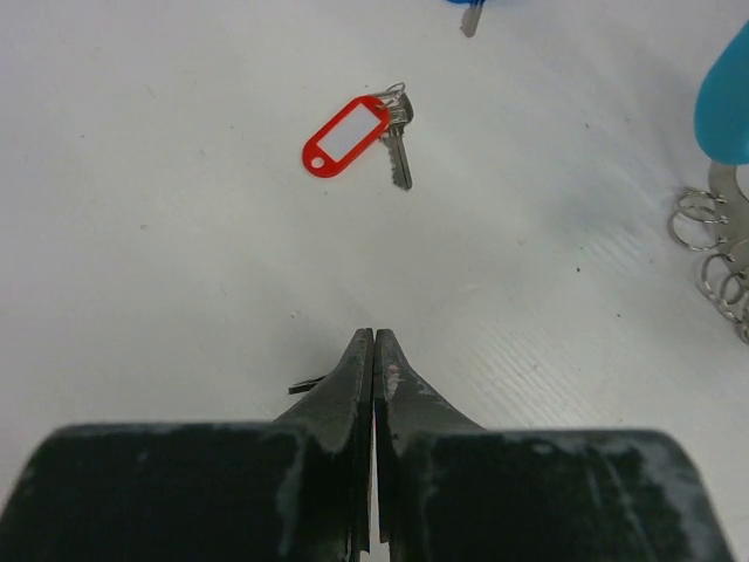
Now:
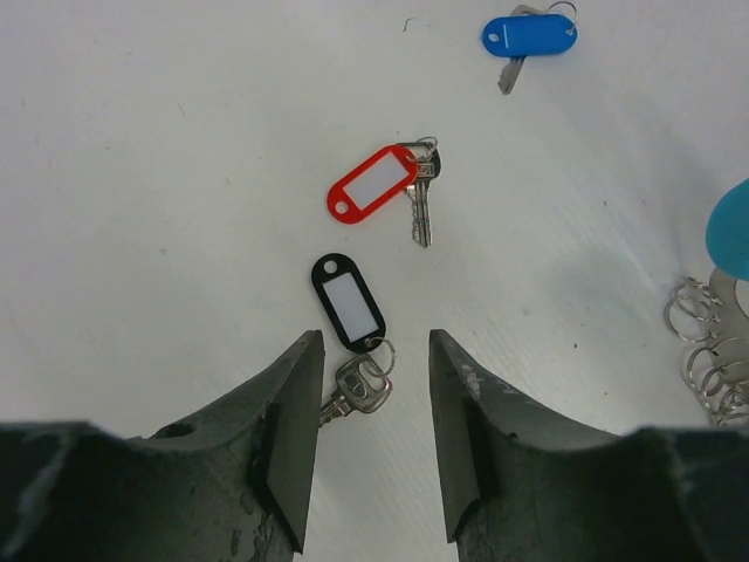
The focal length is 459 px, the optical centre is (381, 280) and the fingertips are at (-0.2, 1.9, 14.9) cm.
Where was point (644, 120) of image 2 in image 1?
[614, 42]
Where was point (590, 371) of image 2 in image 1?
[598, 294]
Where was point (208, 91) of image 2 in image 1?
[177, 74]
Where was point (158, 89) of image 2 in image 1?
[127, 77]
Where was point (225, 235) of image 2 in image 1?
[204, 205]
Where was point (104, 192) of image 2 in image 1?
[81, 178]
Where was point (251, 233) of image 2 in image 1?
[230, 199]
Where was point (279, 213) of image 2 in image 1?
[256, 177]
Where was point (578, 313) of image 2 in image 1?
[576, 236]
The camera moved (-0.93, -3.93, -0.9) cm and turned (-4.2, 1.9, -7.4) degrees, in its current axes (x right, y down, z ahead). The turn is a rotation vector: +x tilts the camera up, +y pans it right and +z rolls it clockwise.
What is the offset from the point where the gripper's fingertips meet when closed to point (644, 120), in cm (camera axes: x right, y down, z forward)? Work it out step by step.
Match in image 1: (614, 42)
Lens distortion: small
With the camera's turn undone = (614, 42) rotated by (4.2, -1.9, 7.4) degrees = (635, 35)
Shift in y = 35 − 120 = -85 px
Pixels from centre = 35 − 280 = -245 px
Depth = (focal length × move down − pixels from centre × move ahead) ÷ shift = (459 × (-3.93) − (-245) × (-0.9)) ÷ (-85) = (-1803.87 − 220.5) ÷ (-85) = -2024.37 ÷ (-85) = 23.8 cm
Right of the camera ≈ 13.8 cm
Down from the camera ≈ -8.4 cm
From the fingertips = (right, down, depth) − fingertips = (13.8, -8.4, 23.8) − (-0.2, 1.9, 14.9) = (14.0, -10.3, 8.9) cm
Is that point where the fingertips would close? no
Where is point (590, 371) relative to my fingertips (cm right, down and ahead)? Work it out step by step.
Match in image 1: (598, 294)
Lens distortion: small
With the camera's turn undone = (598, 294) rotated by (4.2, -1.9, 7.4) degrees = (578, 287)
Shift in y = 287 − 371 = -84 px
Pixels from centre = 287 − 280 = 7 px
Depth = (focal length × move down − pixels from centre × move ahead) ÷ shift = (459 × (-3.93) − 7 × (-0.9)) ÷ (-84) = (-1803.87 − (-6.3)) ÷ (-84) = -1797.57 ÷ (-84) = 21.4 cm
Right of the camera = (x − centre x) × depth ÷ focal length = (590 − 381) × 21.4 ÷ 459 = 9.7 cm
Down from the camera = (y − centre y) × depth ÷ focal length = (371 − 280) × 21.4 ÷ 459 = 4.2 cm
From the fingertips = (right, down, depth) − fingertips = (9.7, 4.2, 21.4) − (-0.2, 1.9, 14.9) = (9.9, 2.3, 6.5) cm
Is that point where the fingertips would close? no
